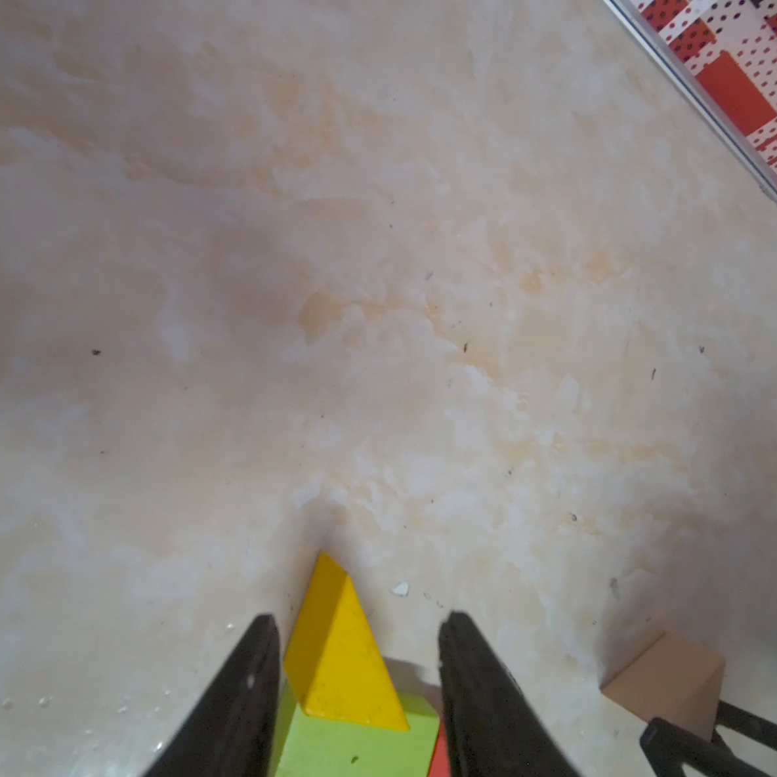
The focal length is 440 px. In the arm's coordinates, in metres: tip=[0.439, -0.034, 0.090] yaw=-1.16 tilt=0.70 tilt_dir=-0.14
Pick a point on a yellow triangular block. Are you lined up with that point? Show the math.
Yellow triangular block: pixel (338, 661)
Where the gripper would land if it went straight down: (274, 559)
Error right in the picture ≈ 0.014 m
Error up in the picture ≈ -0.025 m
Picture right, in the arm's axes = (cos(yaw), sin(yaw)) = (cos(-1.16), sin(-1.16)) = (0.399, -0.917)
Picture up, in the arm's axes = (-sin(yaw), cos(yaw)) = (0.917, 0.399)
Move = error right × picture right + error up × picture up = 0.014 × (0.399, -0.917) + (-0.025) × (0.917, 0.399) = (-0.017, -0.023) m
Target = tip + move = (0.439, -0.034) + (-0.017, -0.023) = (0.422, -0.057) m
Length of the move = √((-0.017)² + (-0.023)²) = 0.029 m
Lined up (within 0.02 m)? 0.029 ≥ 0.02, so no
